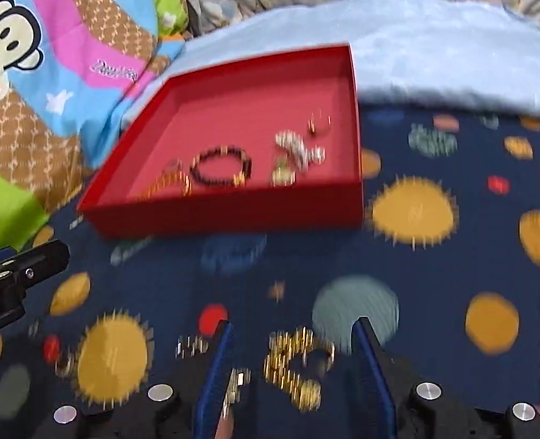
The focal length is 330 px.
Relative to the camera, is point column 446, row 424 nearer than point column 211, row 371?
A) Yes
B) No
A) Yes
distance camera point column 497, row 103
A) 8.2 inches
B) 12.2 inches
B) 12.2 inches
How much greater is the camera distance to point column 108, row 259 than to point column 63, row 389?
A) 0.9 inches
B) 3.7 inches
C) 0.4 inches
D) 1.8 inches
B) 3.7 inches
camera to point column 285, row 161 distance pls
A) 11.5 inches
B) 26.3 inches
C) 17.4 inches
D) 39.7 inches
A) 11.5 inches
the depth at point column 129, row 120?
A) 37.9 inches
B) 19.0 inches
C) 26.8 inches
D) 53.4 inches
B) 19.0 inches
What's the spatial distance between point column 497, row 103 and point column 285, row 161?
A) 10.7 inches
B) 23.4 inches
A) 10.7 inches
